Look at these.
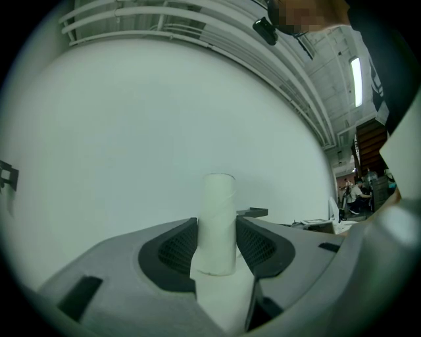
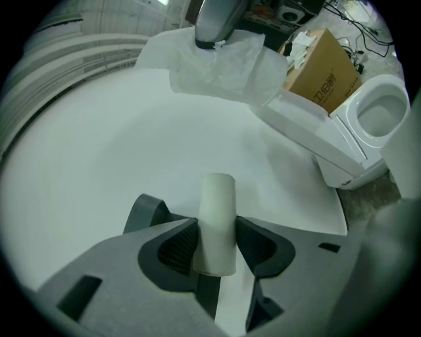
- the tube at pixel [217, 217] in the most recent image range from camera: 0.095 m
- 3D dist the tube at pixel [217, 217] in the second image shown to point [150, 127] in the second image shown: 0.307 m
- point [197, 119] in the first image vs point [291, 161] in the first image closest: point [197, 119] in the first image
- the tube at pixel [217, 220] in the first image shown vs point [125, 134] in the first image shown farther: point [125, 134] in the first image shown
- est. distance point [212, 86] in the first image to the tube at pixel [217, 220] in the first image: 0.704 m
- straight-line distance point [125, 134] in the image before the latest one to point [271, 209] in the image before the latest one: 0.708 m
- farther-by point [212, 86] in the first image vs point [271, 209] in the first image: 0.074 m
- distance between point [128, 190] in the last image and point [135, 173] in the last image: 0.038 m
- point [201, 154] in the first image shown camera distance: 0.367 m
